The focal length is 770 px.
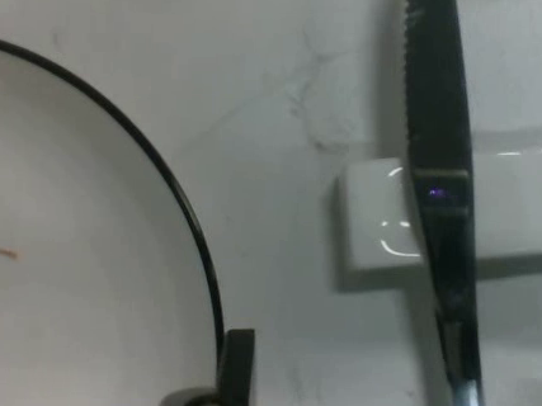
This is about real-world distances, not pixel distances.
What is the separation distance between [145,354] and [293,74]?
0.091 meters

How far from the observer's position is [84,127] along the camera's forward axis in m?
0.224

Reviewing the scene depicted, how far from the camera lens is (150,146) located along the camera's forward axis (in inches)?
8.70

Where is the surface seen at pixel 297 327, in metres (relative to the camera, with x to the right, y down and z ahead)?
(0.007, 0.035, 0.215)

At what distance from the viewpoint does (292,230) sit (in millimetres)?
218

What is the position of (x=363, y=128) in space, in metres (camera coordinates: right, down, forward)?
(0.027, -0.021, 0.220)

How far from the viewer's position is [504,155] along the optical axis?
0.201 meters

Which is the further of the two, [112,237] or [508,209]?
[112,237]

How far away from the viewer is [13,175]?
8.88 inches

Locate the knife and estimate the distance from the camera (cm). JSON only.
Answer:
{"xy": [441, 166], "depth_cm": 19.5}

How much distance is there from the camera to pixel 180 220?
8.62 inches

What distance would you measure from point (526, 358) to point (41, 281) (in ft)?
0.450

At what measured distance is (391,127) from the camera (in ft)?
0.719

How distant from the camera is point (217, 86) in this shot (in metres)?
0.226

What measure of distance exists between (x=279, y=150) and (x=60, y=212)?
0.215 feet

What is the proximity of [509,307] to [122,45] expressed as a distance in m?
0.135
